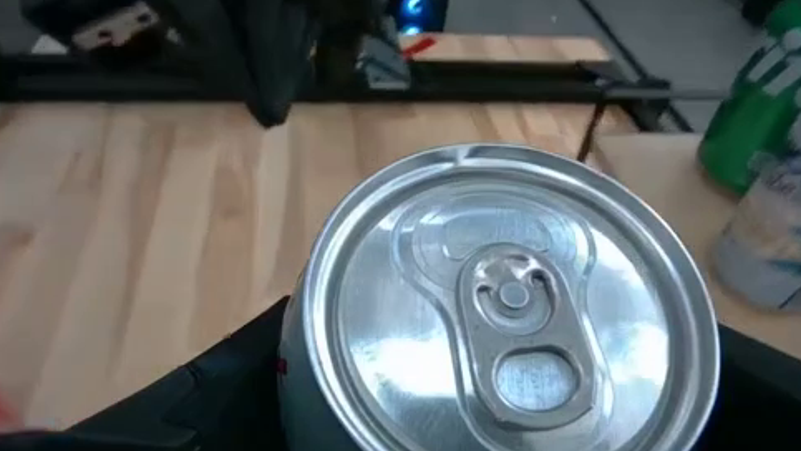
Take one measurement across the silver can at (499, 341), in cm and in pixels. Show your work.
True size ≈ 6.3 cm
Edge pixels: (282, 341), (717, 341)
Apparent size = 717 - 282 = 435 px
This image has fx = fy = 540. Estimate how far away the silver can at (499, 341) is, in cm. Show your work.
Distance from the camera = focal length × true size / apparent size = 540 × 6.3 / 435 = 7.8 cm
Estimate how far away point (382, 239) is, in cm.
8.0
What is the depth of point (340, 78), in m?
0.618
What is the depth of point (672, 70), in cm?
259.3
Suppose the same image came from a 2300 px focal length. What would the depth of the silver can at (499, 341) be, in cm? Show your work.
Distance from the camera = focal length × true size / apparent size = 2300 × 6.3 / 435 = 33.3 cm
